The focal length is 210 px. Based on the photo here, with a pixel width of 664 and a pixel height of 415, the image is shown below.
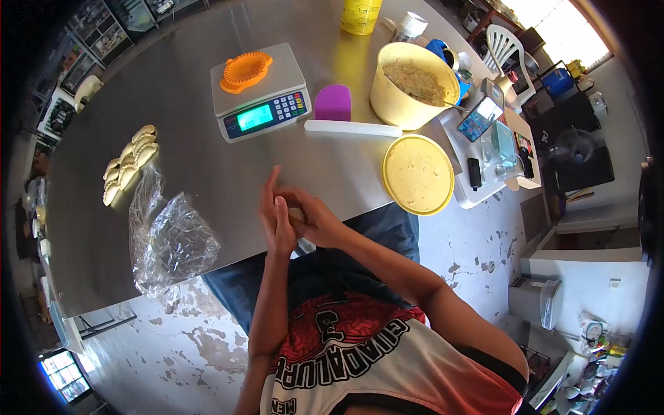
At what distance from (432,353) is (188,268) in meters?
0.503

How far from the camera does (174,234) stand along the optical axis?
40.1cm

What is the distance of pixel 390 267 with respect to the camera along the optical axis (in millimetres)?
372

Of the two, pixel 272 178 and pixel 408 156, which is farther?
pixel 408 156

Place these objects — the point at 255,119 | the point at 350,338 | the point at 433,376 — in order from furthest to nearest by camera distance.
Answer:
1. the point at 255,119
2. the point at 350,338
3. the point at 433,376

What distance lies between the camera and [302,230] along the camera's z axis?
13.97 inches

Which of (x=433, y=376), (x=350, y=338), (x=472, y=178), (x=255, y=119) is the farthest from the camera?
(x=472, y=178)

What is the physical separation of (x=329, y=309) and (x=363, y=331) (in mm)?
90

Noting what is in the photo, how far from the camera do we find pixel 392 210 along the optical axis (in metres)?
0.513

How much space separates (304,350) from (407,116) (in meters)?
0.522

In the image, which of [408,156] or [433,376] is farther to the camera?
[408,156]

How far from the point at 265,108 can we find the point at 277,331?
474 mm

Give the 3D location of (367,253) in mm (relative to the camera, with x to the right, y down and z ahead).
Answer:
(62, 73, 370)

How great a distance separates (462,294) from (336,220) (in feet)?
4.972

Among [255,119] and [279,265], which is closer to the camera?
[279,265]

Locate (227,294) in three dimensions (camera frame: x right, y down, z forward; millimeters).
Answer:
(-272, 214, 473)

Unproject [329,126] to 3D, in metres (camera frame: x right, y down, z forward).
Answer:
(-0.006, -0.193, 0.451)

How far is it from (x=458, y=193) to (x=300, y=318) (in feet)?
1.824

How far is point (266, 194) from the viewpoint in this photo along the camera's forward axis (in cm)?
34.3

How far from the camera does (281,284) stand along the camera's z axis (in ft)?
1.204

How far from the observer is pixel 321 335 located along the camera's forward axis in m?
0.361

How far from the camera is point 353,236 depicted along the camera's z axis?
365 millimetres

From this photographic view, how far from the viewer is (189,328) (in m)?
1.131
